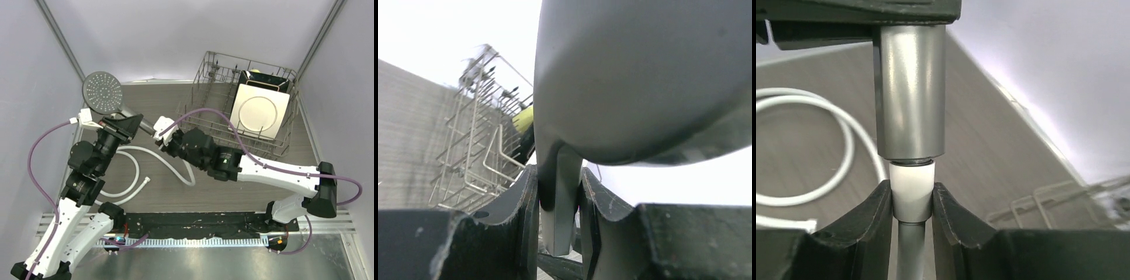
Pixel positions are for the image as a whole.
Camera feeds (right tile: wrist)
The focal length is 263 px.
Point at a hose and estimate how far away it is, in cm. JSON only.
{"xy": [909, 270], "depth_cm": 13.1}
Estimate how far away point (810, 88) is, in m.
0.53
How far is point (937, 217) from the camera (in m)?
0.10
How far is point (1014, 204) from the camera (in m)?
0.54
